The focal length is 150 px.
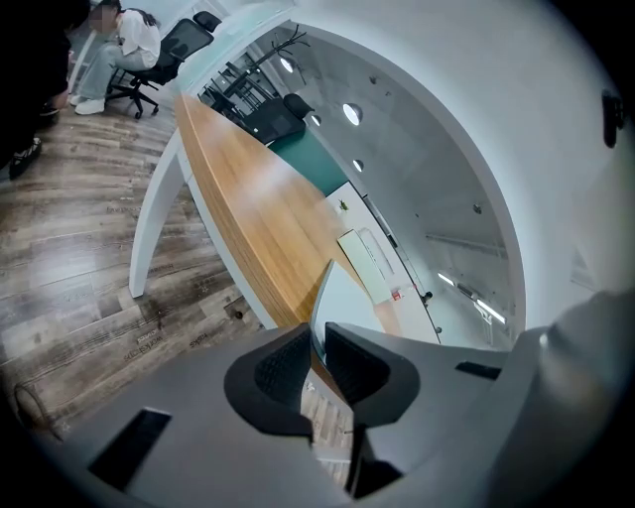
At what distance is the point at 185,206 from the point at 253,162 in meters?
1.040

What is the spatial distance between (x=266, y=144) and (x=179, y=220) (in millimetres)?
874

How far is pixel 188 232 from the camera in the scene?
2.554ft

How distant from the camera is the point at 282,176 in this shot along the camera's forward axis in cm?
32.2

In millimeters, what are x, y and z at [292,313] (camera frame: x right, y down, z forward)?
(-19, 49, 114)

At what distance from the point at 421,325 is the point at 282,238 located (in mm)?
1380

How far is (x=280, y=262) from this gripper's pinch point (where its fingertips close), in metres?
0.065

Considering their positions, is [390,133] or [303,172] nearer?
[303,172]

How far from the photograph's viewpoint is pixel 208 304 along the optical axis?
2.274ft

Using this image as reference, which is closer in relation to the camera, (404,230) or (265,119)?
(265,119)

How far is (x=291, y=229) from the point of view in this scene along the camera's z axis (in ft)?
0.652

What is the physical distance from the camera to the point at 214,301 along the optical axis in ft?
2.415

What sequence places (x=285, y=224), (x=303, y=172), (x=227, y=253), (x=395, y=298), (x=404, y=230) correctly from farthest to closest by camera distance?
(x=404, y=230) > (x=303, y=172) > (x=395, y=298) > (x=285, y=224) > (x=227, y=253)

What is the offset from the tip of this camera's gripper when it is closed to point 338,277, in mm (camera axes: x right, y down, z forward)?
(27, -14, 111)

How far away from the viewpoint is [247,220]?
126 millimetres

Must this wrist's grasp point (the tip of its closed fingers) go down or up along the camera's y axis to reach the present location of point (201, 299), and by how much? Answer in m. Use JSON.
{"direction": "down", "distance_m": 0.205}

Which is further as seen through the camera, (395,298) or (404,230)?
(404,230)

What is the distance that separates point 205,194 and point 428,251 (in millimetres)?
6966

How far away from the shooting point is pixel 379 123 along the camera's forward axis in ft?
10.898

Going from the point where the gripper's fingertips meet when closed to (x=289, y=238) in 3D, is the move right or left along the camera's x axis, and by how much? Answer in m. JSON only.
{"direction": "left", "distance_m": 0.040}

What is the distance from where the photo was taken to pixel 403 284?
1.003 metres

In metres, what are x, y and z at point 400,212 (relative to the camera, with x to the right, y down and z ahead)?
(3.369, -1.542, 5.411)

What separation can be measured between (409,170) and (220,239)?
207.32 inches

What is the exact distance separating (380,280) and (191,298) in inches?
34.33

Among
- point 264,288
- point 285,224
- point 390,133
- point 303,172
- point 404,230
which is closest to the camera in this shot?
point 264,288

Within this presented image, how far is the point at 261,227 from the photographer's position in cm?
14.0

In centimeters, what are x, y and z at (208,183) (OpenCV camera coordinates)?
(-10.1, -6.5, 11.6)
